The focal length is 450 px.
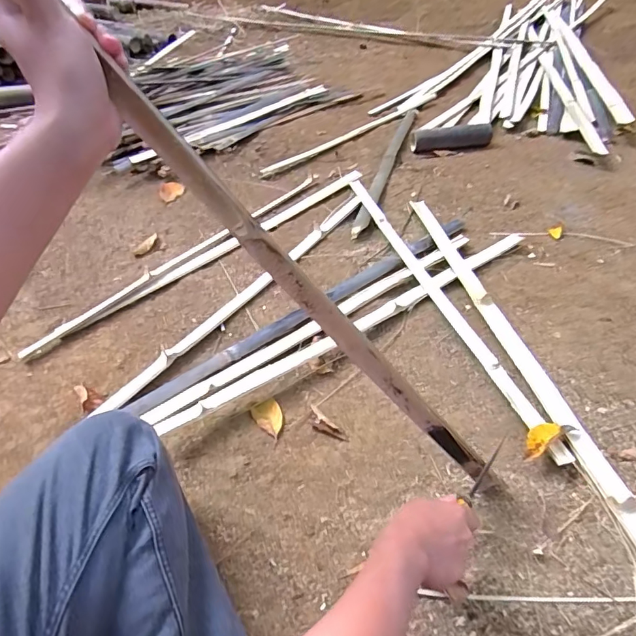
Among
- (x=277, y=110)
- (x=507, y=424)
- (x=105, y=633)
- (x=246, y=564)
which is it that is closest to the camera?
(x=105, y=633)

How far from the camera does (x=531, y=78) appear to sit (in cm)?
207.2

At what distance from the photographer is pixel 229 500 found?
0.675 meters

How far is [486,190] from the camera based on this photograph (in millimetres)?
1310

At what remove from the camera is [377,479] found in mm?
682

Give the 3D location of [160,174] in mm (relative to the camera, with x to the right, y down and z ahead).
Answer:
(-507, -463, 1467)

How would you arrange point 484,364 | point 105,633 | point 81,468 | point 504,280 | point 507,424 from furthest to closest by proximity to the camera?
point 504,280
point 484,364
point 507,424
point 81,468
point 105,633

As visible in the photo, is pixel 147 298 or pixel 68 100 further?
pixel 147 298

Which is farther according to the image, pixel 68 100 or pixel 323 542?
pixel 323 542

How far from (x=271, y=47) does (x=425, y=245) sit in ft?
5.542

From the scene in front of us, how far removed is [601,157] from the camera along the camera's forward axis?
142.4 centimetres

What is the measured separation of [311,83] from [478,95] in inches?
28.76

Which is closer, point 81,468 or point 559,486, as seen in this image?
point 81,468

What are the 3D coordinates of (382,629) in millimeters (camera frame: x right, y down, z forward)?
(48, 230, 336)

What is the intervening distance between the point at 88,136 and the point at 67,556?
1.268ft

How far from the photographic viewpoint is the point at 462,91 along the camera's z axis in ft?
6.565

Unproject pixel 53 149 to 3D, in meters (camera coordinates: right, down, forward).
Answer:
(-0.191, -0.121, 0.327)

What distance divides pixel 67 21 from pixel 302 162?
126.8cm

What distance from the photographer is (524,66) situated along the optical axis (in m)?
2.192

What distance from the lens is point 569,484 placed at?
0.645 metres

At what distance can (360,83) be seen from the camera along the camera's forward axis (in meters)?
2.186

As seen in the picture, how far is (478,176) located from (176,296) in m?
0.960

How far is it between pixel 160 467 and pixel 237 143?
134.0 centimetres
